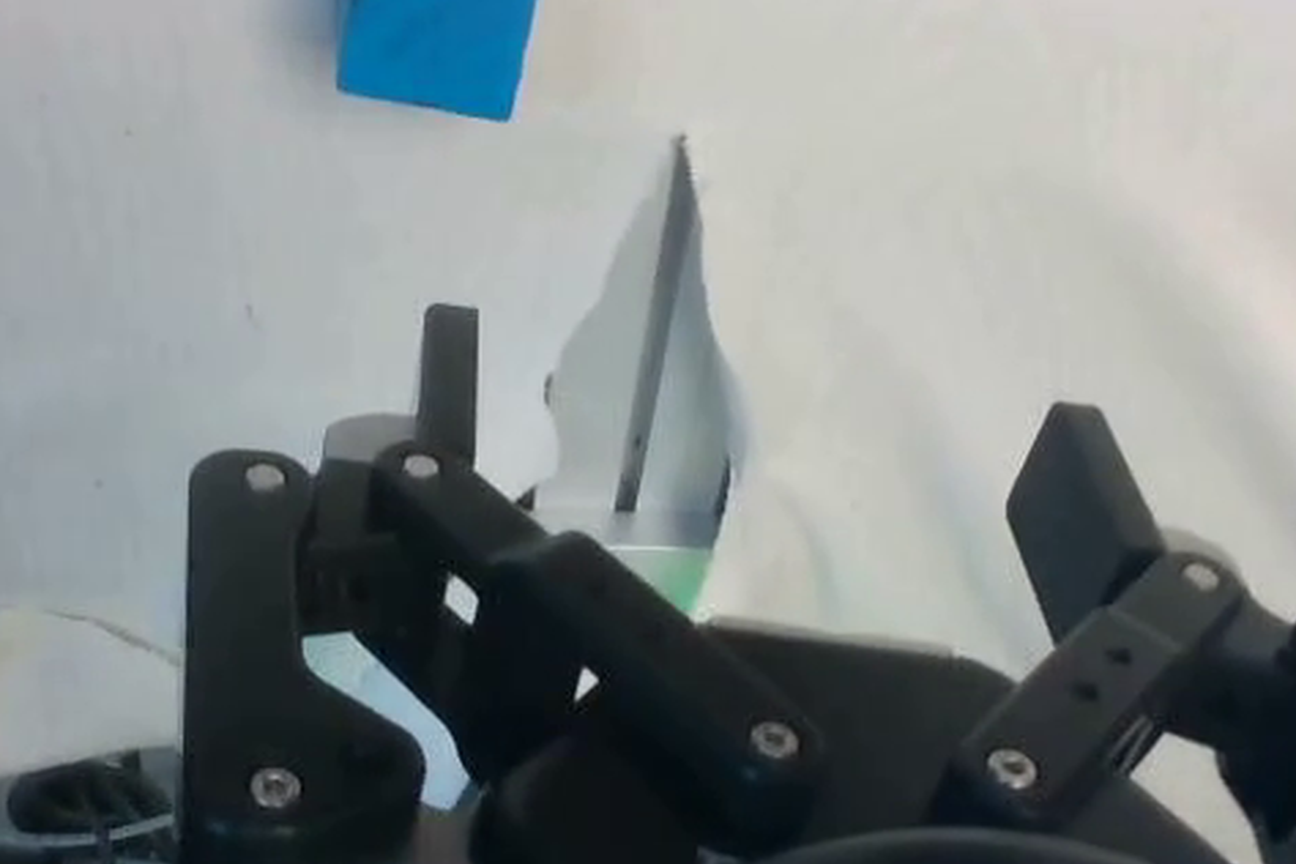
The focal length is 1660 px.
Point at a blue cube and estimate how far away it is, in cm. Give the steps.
Pixel: (438, 17)
Edges: (342, 17), (529, 35)
Size in the image = sqrt((529 - 342)^2 + (35 - 17)^2) = 188 px
Physical size: about 5.0 cm
Distance from the camera = focal length * physical size / size in the image = 1660 * 5.0 / 188 = 44.1 cm
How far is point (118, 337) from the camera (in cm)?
57.0
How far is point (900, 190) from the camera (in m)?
0.55
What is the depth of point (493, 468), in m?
0.61
